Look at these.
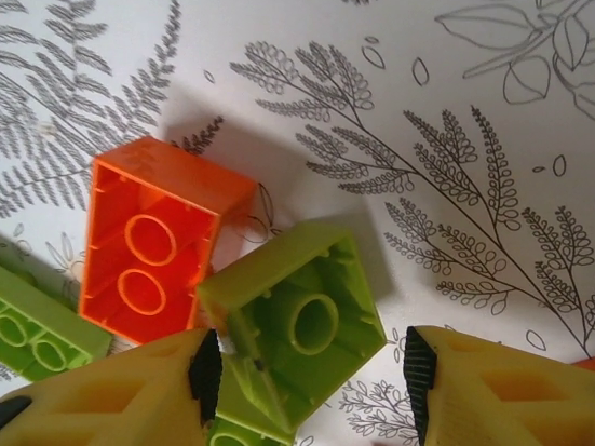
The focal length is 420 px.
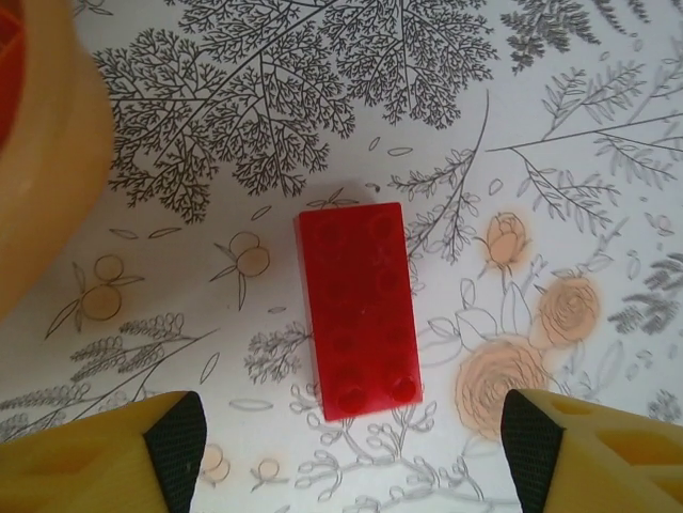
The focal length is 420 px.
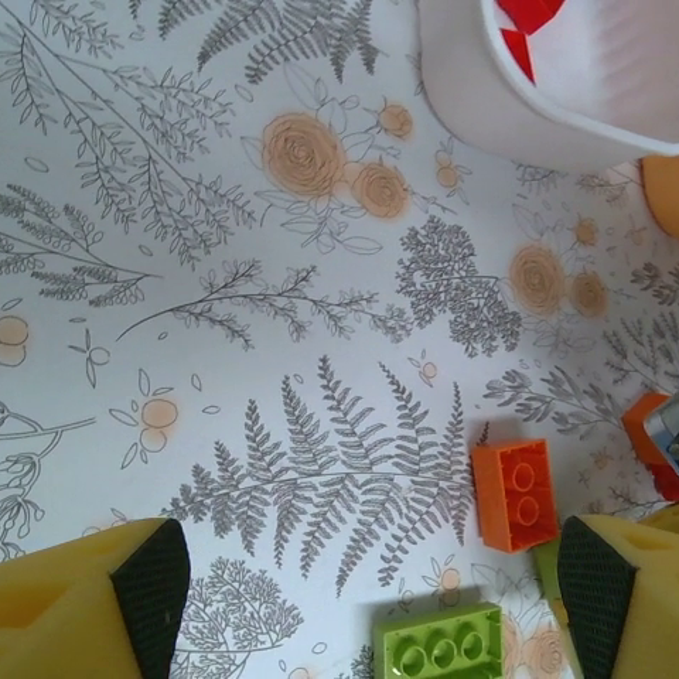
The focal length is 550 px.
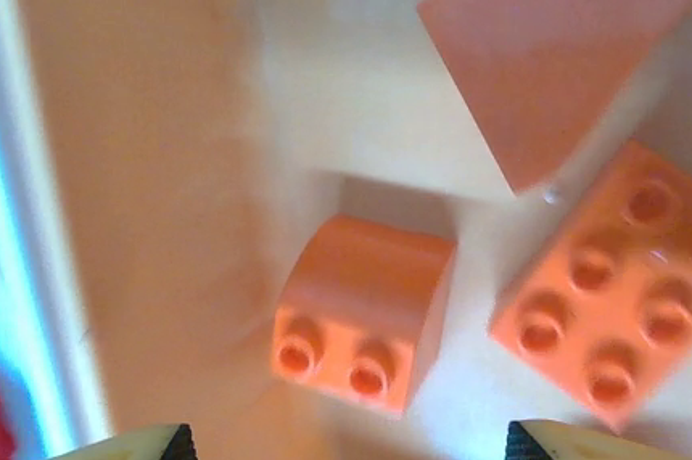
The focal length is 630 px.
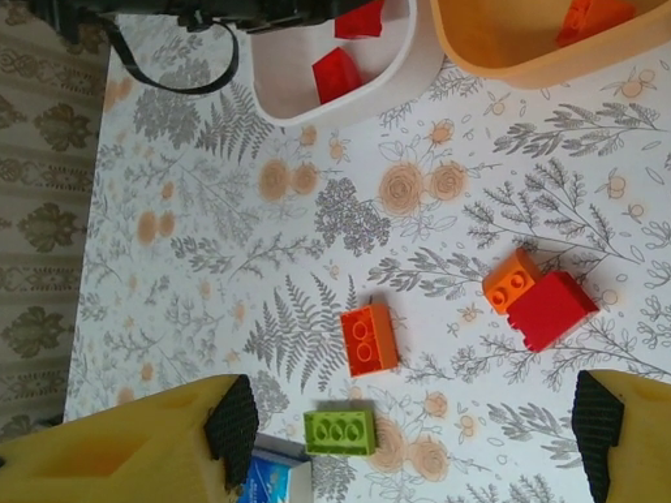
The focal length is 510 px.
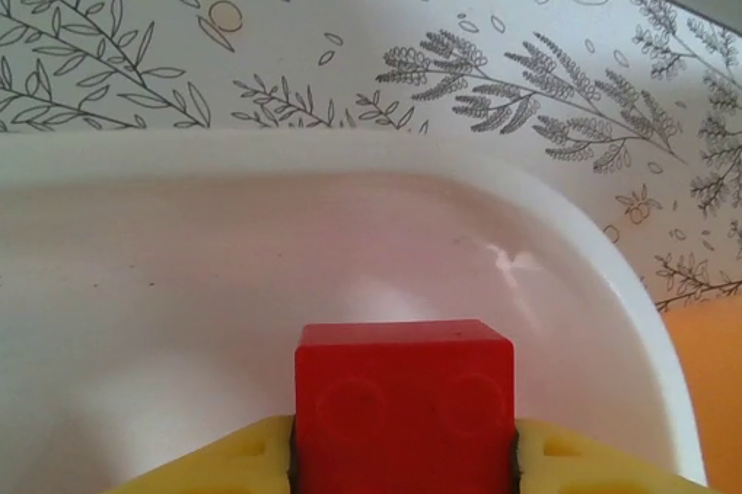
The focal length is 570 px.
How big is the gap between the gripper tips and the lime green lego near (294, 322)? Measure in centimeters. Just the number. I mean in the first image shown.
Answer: 1.1
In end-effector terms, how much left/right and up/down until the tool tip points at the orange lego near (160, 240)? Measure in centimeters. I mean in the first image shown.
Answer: left 3.6, then up 1.8
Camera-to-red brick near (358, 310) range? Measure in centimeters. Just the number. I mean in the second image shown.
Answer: 12.4
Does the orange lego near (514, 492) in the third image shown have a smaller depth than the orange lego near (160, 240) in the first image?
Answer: No.
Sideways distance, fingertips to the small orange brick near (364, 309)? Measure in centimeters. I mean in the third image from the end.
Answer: right 0.3
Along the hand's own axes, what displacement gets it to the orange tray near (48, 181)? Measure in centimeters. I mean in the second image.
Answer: left 5.7, then up 5.1, then forward 0.6
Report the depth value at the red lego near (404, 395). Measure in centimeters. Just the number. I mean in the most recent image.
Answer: 8.0
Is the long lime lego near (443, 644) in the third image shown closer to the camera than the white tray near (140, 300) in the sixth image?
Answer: No.
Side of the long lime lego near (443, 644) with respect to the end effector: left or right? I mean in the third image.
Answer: right
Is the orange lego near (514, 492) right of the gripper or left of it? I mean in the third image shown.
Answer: right
